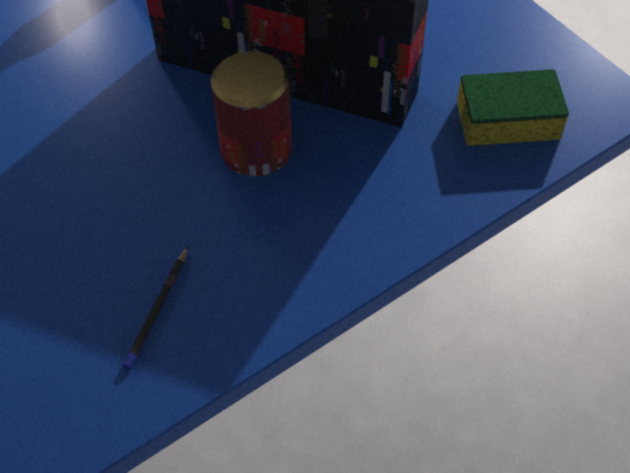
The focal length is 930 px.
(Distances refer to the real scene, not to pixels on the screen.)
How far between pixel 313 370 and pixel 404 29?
0.800 metres

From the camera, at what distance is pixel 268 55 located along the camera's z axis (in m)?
0.895

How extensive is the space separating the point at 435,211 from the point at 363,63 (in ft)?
0.541

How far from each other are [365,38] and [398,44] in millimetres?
34

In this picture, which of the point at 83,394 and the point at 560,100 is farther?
the point at 560,100

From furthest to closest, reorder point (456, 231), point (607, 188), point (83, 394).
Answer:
point (607, 188) → point (456, 231) → point (83, 394)

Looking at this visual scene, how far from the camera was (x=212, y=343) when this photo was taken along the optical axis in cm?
84.0

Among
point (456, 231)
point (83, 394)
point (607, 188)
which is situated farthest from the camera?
point (607, 188)

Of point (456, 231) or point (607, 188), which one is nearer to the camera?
point (456, 231)

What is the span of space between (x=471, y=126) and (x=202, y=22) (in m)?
0.299

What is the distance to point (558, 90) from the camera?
37.81 inches

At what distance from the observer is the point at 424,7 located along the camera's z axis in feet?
2.944

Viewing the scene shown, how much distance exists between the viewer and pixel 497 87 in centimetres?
96.3

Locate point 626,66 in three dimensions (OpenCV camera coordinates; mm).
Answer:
(650, -355, 1949)

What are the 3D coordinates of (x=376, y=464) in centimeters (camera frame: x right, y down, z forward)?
(9.6, 35.6, 145.8)

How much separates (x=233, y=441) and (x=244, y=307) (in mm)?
675

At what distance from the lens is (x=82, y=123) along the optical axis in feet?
3.262

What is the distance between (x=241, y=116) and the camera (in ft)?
2.864

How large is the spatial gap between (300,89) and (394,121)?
0.350 ft

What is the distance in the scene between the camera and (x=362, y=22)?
88.8cm

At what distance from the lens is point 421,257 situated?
0.892 m

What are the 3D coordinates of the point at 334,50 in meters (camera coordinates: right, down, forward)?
(0.019, -0.186, 0.931)
